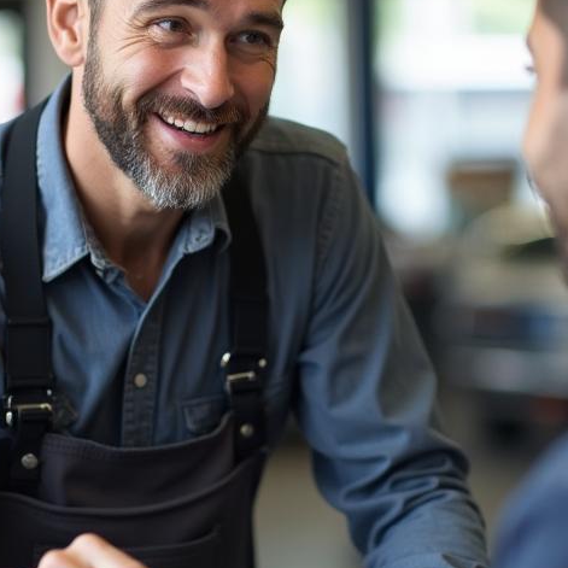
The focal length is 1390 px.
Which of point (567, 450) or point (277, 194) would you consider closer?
point (567, 450)

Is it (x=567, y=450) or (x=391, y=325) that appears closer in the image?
(x=567, y=450)

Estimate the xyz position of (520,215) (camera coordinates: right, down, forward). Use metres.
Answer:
(1.43, -0.42, 8.38)

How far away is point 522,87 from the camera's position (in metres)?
11.7

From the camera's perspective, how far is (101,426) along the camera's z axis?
1773mm

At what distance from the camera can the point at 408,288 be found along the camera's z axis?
800 centimetres

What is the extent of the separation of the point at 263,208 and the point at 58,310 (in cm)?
33

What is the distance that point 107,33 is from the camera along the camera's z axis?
176 cm

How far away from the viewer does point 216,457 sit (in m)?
1.81

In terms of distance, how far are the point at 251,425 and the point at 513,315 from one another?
15.2 ft

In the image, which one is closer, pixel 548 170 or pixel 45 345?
pixel 548 170

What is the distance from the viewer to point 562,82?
3.18ft

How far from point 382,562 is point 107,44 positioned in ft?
2.43

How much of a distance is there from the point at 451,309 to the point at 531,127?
5.75m

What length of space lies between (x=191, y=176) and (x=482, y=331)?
4886mm

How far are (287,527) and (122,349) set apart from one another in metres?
4.20

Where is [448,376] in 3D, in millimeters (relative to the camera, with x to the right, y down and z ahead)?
(859, 486, 7225)

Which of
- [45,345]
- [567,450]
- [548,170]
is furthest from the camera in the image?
[45,345]

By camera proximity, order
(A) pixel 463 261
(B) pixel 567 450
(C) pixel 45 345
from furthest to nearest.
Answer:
(A) pixel 463 261
(C) pixel 45 345
(B) pixel 567 450

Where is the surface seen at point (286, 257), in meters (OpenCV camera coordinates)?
(0.00, -0.04, 1.89)

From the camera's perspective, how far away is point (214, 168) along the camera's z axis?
1.76 m

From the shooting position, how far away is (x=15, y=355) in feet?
5.46

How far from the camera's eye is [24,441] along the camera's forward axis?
1.66 meters
